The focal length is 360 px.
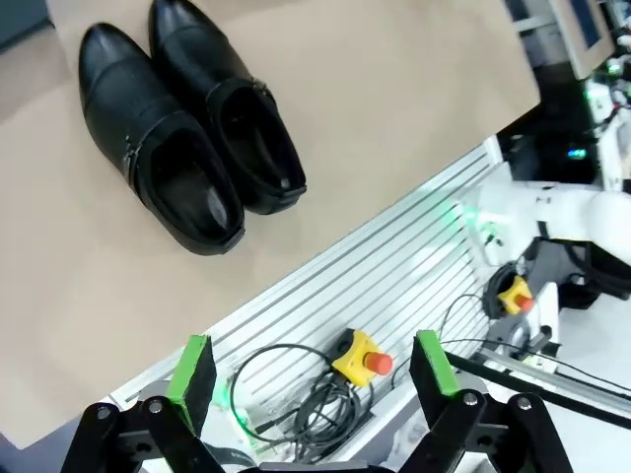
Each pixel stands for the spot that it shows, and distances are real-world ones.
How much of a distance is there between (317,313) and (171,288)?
1.007 feet

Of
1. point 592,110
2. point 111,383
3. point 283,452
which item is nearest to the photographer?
point 111,383

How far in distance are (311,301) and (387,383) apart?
28.4 cm

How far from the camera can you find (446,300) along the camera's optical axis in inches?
30.60

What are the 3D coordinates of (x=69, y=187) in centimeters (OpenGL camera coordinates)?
(-24.8, 5.5, -29.9)

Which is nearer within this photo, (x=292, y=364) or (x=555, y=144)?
(x=292, y=364)

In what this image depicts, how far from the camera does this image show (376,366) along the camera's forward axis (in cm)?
56.8

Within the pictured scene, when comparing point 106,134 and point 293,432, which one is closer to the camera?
point 106,134

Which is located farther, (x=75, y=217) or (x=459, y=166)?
(x=459, y=166)

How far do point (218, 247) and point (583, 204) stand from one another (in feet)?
2.162

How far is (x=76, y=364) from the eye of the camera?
0.314 m

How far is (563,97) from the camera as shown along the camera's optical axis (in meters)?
1.259

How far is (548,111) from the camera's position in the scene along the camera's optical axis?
138.7cm

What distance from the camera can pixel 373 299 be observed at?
67.1 cm

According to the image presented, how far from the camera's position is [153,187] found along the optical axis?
269 millimetres

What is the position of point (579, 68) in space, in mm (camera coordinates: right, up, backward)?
(1155, 759, -1122)

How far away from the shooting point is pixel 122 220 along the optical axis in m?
0.331

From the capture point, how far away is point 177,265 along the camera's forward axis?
364 mm

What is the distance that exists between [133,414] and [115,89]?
0.944 feet

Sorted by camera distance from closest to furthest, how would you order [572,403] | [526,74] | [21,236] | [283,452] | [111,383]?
[21,236]
[111,383]
[572,403]
[283,452]
[526,74]

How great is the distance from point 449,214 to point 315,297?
1.192 feet

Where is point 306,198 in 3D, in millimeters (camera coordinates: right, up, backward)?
(-11, 53, -431)

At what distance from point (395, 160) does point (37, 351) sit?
51.8cm
